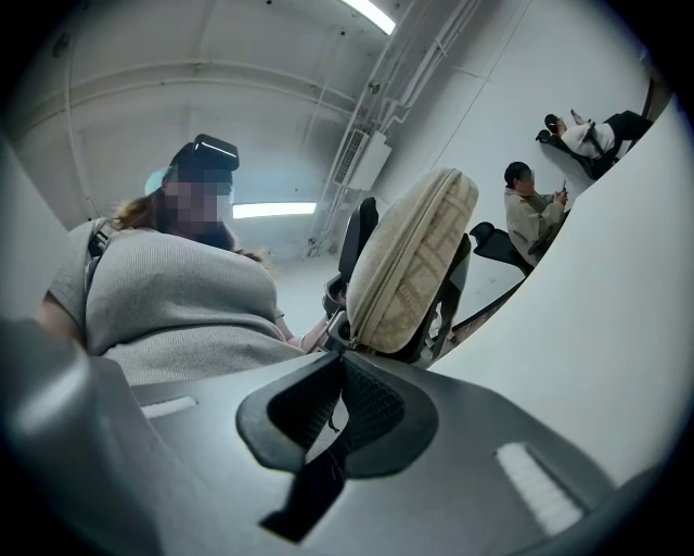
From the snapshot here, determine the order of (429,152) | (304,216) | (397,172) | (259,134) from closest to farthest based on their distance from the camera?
(259,134), (429,152), (397,172), (304,216)

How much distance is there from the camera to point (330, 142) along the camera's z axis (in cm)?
216.4

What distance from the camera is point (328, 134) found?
2028 millimetres

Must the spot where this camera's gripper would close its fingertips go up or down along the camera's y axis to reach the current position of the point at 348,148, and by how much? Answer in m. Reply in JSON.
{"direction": "up", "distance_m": 1.751}

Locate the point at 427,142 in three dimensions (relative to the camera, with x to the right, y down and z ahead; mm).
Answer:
(1227, -1867, 1866)

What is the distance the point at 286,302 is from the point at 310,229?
52.82 inches

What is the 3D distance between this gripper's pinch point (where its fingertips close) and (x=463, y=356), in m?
0.352

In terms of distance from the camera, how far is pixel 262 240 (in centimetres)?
275.9

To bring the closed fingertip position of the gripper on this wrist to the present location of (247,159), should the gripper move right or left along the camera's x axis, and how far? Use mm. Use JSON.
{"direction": "left", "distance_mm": 1256}

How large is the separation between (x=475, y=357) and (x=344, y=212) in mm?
3374

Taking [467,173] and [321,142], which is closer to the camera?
[467,173]

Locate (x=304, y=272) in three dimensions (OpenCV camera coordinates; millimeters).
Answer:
(-797, 21, 3251)

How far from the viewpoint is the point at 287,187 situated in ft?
7.865

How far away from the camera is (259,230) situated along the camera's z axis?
2.589 m

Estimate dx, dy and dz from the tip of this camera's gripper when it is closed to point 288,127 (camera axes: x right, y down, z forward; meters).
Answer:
(-0.714, -1.948, 1.585)

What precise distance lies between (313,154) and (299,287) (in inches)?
89.61

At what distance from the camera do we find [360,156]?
2.111 meters

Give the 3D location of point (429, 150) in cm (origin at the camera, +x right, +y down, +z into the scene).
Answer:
(125.2, -174.6, 189.1)

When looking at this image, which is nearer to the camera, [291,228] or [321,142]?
[321,142]

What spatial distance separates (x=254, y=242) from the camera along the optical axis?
2676mm

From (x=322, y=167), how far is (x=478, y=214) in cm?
245.0

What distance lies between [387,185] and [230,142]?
2.415 metres

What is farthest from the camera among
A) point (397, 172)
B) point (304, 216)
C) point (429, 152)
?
point (304, 216)

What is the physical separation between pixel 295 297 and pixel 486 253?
9.036 ft

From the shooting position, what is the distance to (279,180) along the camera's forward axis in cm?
222.6

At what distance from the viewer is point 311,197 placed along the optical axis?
2.802 m

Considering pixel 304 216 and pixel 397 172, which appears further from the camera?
pixel 304 216
